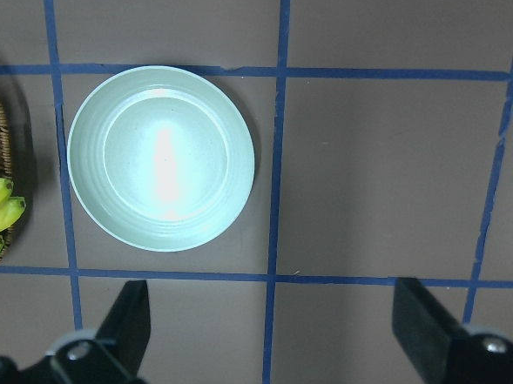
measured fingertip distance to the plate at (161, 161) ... 31.1cm
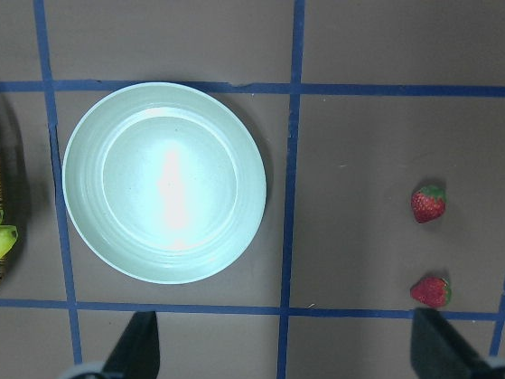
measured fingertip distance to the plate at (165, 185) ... 29.4cm
